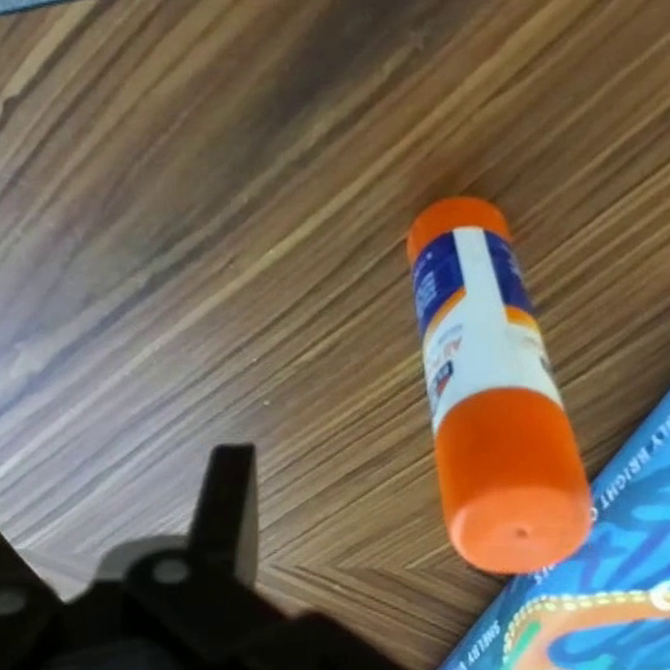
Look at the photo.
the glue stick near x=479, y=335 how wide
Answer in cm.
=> ~2.6 cm
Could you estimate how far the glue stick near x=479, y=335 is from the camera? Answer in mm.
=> ~197 mm
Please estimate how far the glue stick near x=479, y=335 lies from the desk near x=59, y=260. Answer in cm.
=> ~12.4 cm
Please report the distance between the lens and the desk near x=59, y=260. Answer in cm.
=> ~25.7 cm
